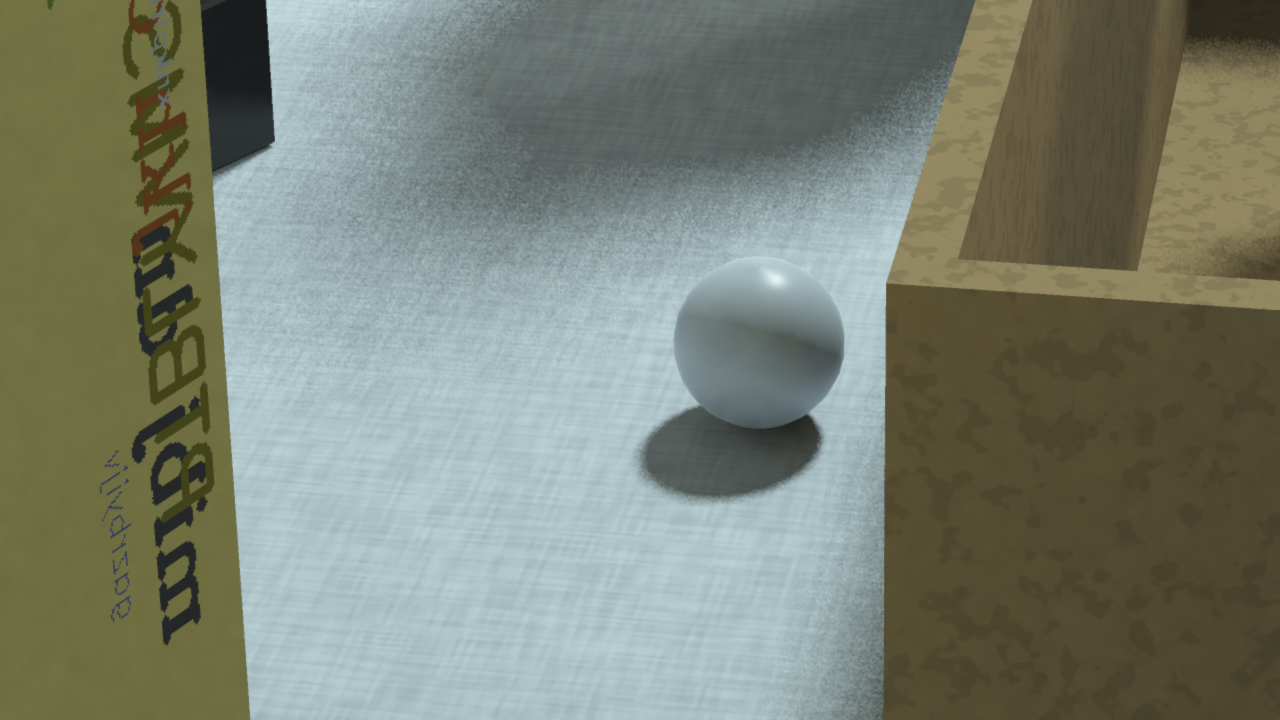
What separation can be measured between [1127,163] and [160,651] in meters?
0.329

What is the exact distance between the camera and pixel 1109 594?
467 mm

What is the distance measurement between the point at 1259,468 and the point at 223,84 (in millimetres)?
331

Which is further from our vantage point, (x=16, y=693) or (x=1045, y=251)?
(x=1045, y=251)

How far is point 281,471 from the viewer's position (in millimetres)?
670

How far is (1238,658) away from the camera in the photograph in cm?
46.8

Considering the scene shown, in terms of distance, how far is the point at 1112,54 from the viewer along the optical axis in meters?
0.636

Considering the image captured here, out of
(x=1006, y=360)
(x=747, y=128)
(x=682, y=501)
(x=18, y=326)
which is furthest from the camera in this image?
(x=747, y=128)

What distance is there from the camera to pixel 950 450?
0.463 meters

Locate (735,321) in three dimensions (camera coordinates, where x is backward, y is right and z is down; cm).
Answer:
(-66.4, 1.4, -0.6)

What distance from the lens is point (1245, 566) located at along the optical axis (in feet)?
1.518

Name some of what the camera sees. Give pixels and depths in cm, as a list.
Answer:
- ball (759,342): 66.3 cm

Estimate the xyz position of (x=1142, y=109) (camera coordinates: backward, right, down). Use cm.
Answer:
(-70.1, 7.7, -3.8)

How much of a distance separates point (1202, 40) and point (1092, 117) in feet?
0.618

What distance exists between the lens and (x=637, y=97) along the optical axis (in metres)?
0.784

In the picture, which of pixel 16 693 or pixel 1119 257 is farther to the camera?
pixel 1119 257

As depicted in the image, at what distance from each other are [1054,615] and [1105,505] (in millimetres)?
14

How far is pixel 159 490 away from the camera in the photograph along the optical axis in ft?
1.207
